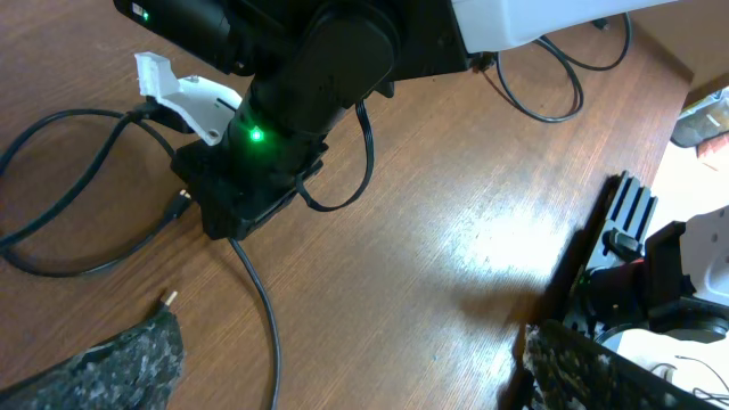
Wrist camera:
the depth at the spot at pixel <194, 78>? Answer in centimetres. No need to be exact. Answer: It's 28 cm away.
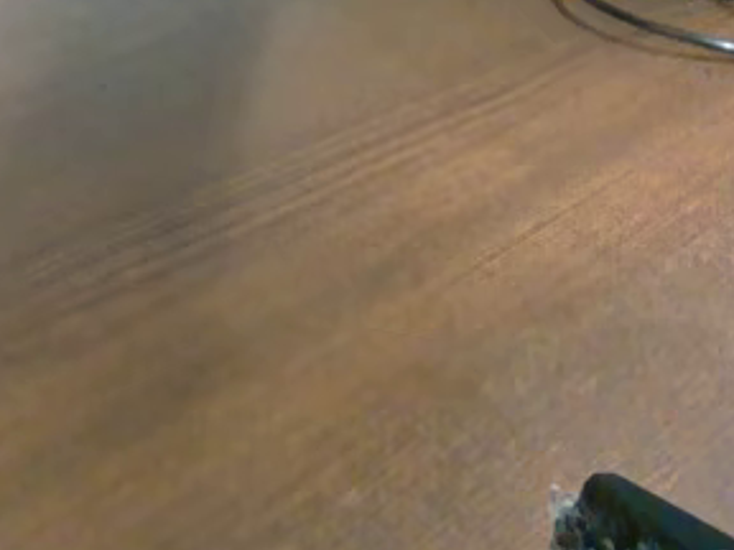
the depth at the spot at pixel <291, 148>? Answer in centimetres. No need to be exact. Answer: It's 41 cm away.
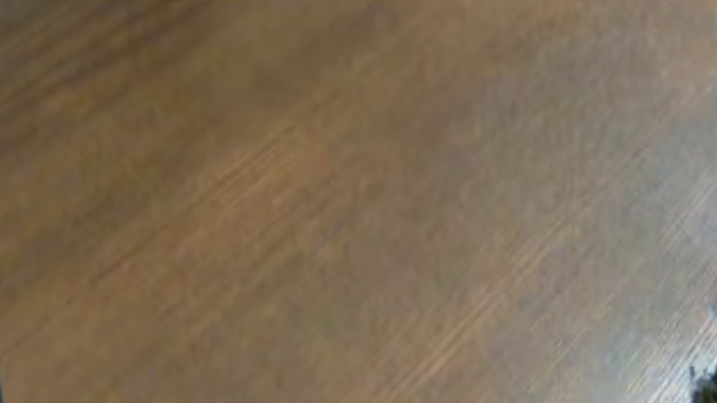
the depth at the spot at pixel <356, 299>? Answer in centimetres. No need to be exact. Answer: It's 27 cm away.
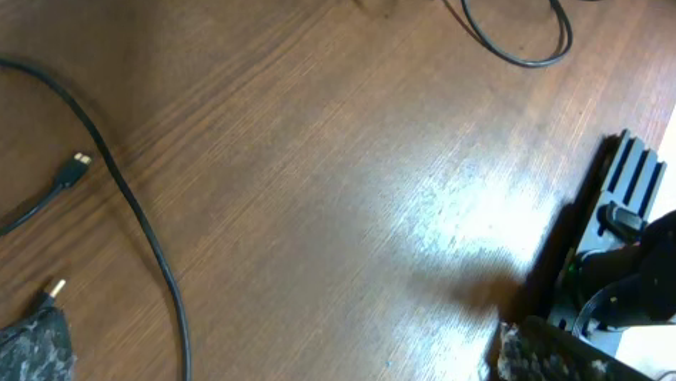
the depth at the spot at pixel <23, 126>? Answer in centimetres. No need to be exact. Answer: It's 32 cm away.
